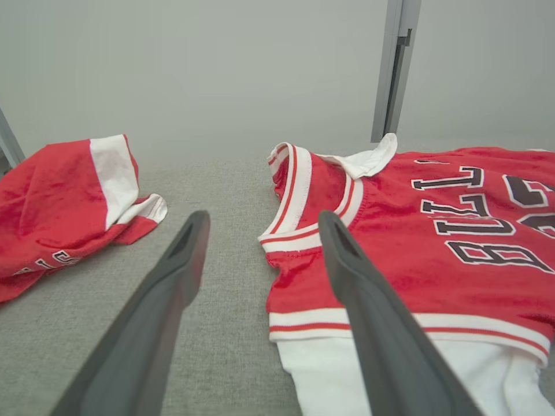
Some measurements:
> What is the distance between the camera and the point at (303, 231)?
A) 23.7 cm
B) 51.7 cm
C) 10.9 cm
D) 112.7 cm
A
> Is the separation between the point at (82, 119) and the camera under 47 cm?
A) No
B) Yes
A
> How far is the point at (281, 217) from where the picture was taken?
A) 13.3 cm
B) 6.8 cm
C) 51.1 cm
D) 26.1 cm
D
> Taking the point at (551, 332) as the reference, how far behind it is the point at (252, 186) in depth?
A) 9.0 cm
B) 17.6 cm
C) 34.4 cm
B
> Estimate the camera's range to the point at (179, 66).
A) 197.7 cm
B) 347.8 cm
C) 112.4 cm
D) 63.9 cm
D
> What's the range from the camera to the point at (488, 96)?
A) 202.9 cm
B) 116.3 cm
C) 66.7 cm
C
